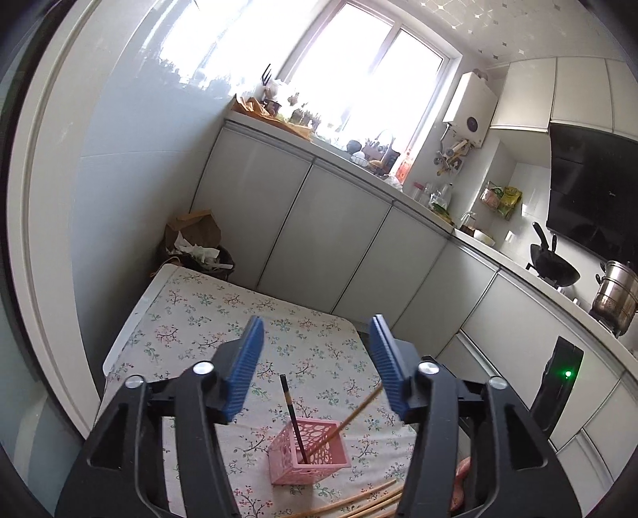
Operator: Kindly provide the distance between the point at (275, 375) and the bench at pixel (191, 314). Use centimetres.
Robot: 21.6 centimetres
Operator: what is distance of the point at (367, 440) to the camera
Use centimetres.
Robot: 36.8 centimetres
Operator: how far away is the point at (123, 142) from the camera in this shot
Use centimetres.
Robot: 27.4 centimetres
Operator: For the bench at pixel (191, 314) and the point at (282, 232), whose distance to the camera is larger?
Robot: the point at (282, 232)
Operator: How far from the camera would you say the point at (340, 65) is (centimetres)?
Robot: 129.2 centimetres
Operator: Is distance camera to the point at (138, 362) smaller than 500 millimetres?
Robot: yes
